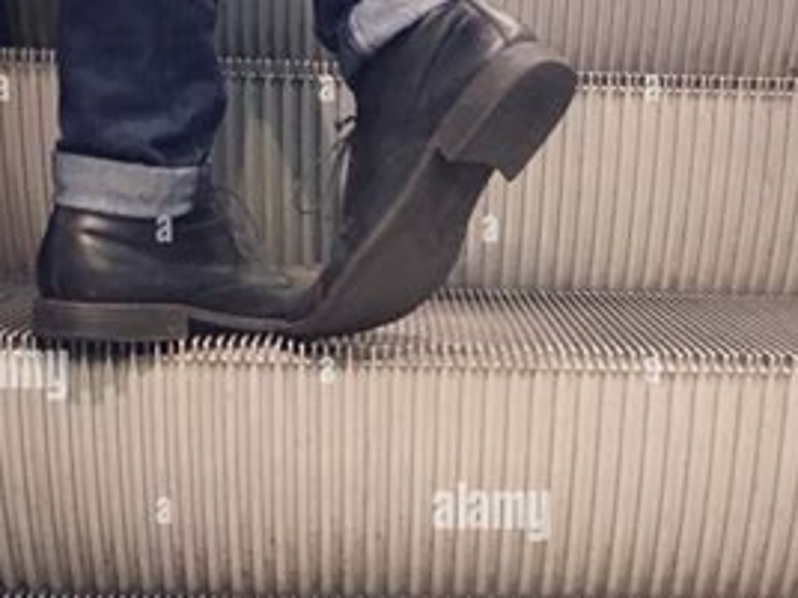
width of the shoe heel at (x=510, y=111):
0.2 feet
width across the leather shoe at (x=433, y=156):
0.3 feet
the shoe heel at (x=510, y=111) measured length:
0.3 feet
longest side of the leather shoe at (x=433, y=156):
0.9 feet
